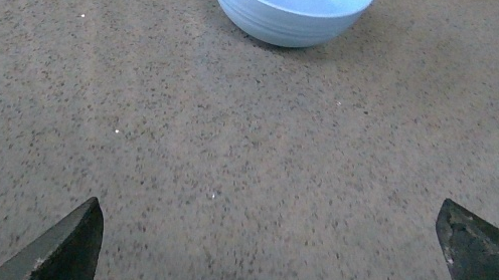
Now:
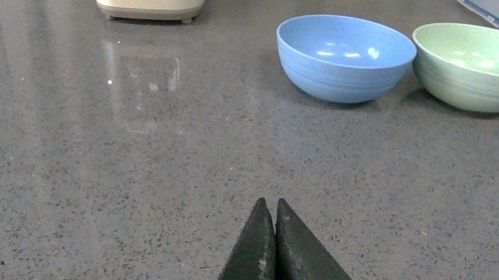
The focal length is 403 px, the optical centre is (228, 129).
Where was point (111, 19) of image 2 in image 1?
out of view
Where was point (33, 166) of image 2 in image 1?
[115, 116]
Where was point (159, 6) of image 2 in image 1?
out of view
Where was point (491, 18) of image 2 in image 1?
out of view
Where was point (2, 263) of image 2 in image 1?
hidden
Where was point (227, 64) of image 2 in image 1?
hidden
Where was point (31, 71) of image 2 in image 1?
out of view
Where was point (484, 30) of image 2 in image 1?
out of view
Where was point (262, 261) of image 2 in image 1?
on the gripper
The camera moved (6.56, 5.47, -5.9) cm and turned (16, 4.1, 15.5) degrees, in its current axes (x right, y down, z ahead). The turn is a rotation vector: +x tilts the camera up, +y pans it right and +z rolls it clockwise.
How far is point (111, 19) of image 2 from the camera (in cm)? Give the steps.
Same point in image 1: out of view, so can't triangulate
Depth: about 56.5 cm
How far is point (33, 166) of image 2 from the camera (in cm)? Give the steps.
Same point in image 1: (115, 116)
Lens distortion: small
Without the rotation = (115, 116) rotated by (-16, -4.1, -15.5) degrees = (94, 268)
Shift in y = 268 - 166 = 102 px
Pixels from centre = 268 - 129 = 139 px
Depth = (focal length * move down - pixels from centre * move ahead) / shift = (403 * 5.47 - 139 * (-5.9)) / 102 = (2204.41 - (-820.1)) / 102 = 3024.51 / 102 = 29.7 cm
